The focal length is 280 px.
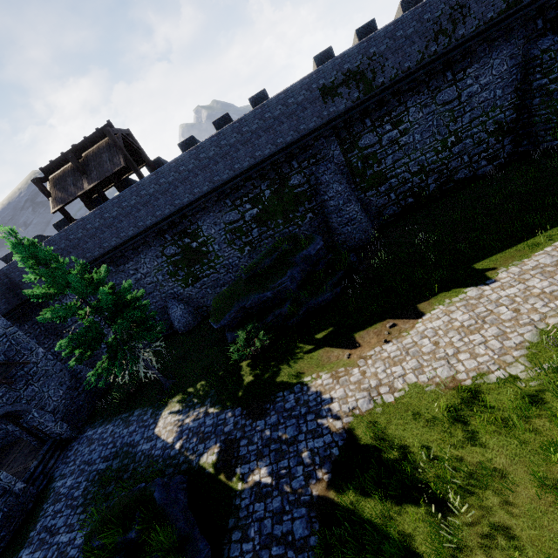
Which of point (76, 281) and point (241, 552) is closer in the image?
point (241, 552)

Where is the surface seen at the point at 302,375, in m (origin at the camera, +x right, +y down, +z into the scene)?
(1.02, 4.11, 11.90)

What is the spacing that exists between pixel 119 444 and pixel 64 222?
59.0 ft

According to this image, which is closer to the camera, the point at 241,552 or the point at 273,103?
the point at 241,552

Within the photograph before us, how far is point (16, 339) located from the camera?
17.0 m

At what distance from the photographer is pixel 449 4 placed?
14305 mm

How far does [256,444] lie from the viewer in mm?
10188

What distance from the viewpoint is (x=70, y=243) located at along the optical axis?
18.9 metres

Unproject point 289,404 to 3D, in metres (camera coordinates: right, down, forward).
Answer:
(0.39, 4.93, 10.92)

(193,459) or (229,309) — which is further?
(229,309)

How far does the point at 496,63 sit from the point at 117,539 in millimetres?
27151

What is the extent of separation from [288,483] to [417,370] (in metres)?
5.53

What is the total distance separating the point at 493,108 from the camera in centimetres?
1698

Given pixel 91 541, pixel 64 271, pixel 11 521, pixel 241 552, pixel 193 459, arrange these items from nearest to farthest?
pixel 241 552 → pixel 91 541 → pixel 193 459 → pixel 64 271 → pixel 11 521

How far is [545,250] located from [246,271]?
13.7m

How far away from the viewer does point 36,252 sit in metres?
11.8

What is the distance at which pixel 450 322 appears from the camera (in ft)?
34.0

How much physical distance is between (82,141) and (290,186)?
1386 cm

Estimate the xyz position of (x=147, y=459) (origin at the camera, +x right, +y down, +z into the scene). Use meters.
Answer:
(-5.85, 8.06, 12.44)

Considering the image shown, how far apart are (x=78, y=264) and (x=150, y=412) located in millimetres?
8469

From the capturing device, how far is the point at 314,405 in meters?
10.3

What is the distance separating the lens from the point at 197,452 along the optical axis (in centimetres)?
1118

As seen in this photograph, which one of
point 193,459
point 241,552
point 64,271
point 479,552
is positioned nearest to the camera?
point 479,552
